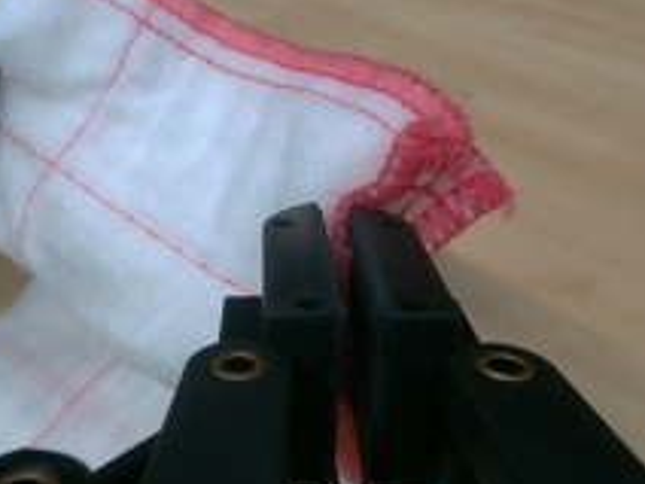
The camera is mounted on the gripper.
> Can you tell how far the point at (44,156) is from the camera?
Approximately 0.14 meters
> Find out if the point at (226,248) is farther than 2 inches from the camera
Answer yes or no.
Yes
